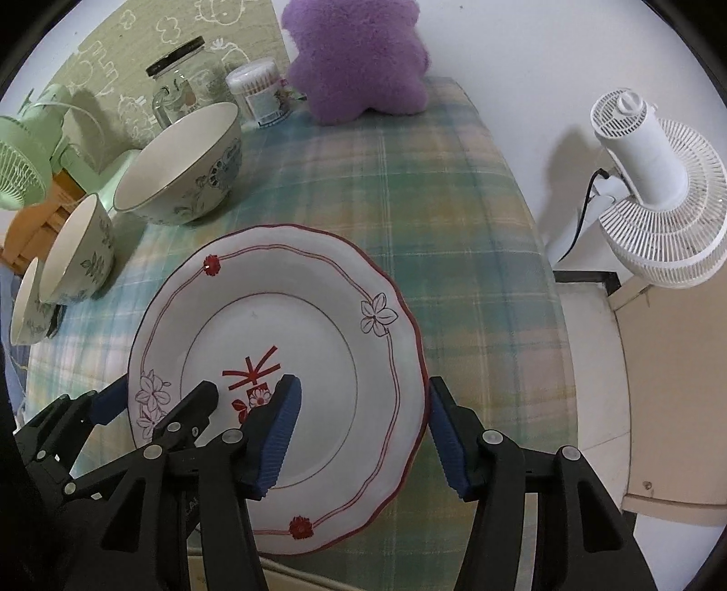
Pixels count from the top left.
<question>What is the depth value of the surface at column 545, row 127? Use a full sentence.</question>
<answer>Relative to the camera, the surface at column 545, row 127 sits at a depth of 31.9 cm.</answer>
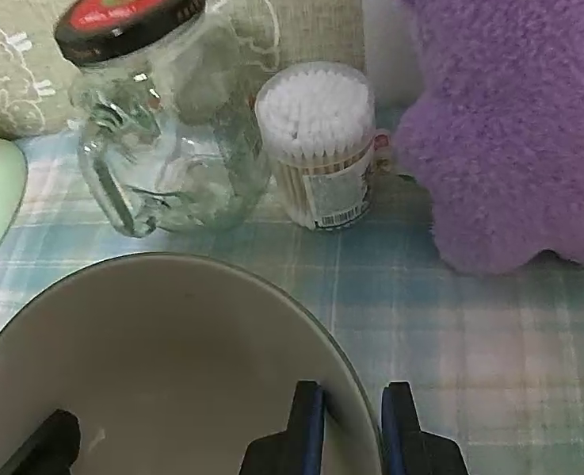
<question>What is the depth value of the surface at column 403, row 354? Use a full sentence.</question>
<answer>Relative to the camera, the surface at column 403, row 354 sits at a depth of 22.2 cm.</answer>
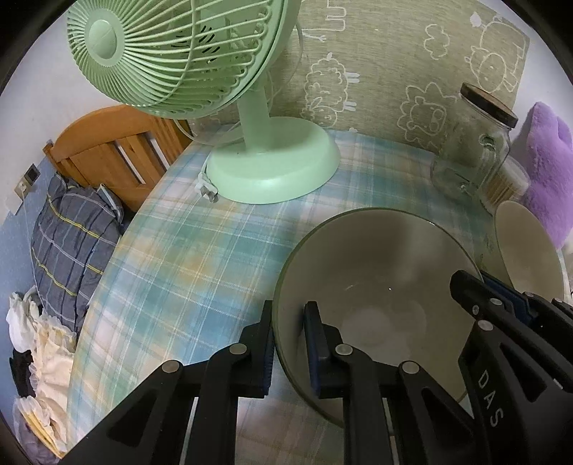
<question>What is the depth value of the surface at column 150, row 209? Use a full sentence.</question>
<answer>Relative to the camera, the surface at column 150, row 209 sits at a depth of 24.1 cm.</answer>
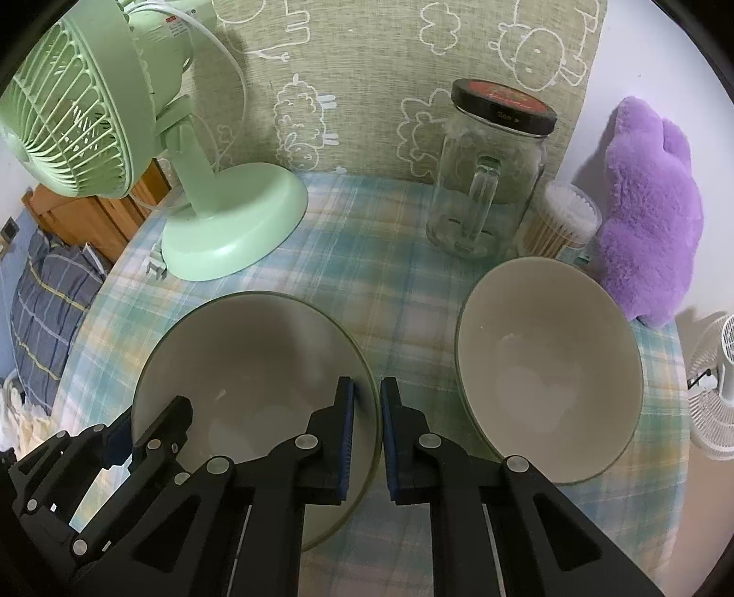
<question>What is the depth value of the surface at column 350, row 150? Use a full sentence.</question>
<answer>Relative to the camera, the surface at column 350, row 150 sits at a depth of 28.9 cm.</answer>
